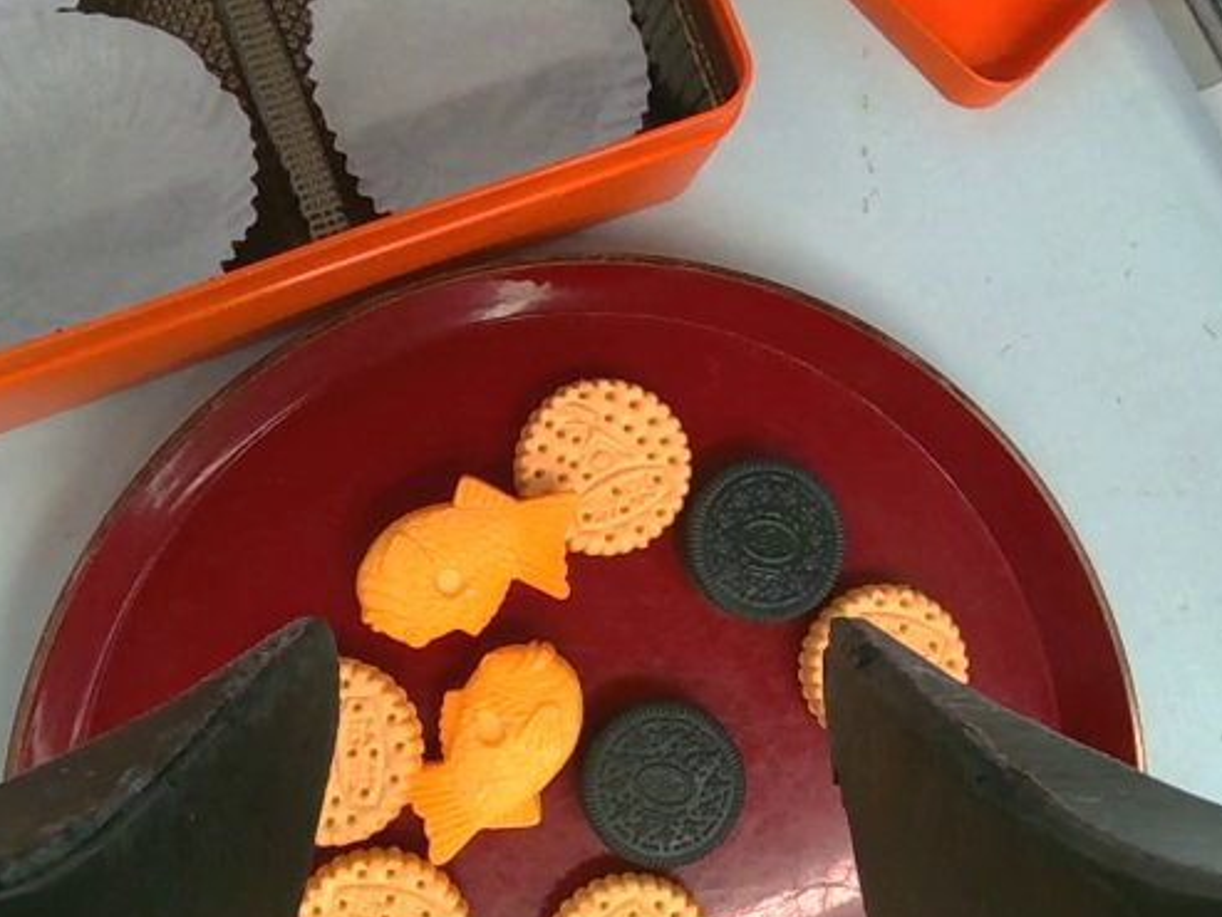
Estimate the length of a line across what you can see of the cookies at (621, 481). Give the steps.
Actual span ≈ 4.8 cm
Edges: (549, 396), (664, 530)
Span in pixels = √((664 − 549)² + (530 − 396)²) = 177 px
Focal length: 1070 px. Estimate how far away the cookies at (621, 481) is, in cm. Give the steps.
Depth = focal length × actual span ÷ span in pixels = 1070 × 4.8 ÷ 177 = 29.0 cm
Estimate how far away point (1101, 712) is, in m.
0.306
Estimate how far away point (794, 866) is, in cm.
30.5
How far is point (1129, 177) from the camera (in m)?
0.330
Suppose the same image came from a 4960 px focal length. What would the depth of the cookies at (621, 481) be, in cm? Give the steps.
Depth = focal length × actual span ÷ span in pixels = 4960 × 4.8 ÷ 177 = 134.5 cm
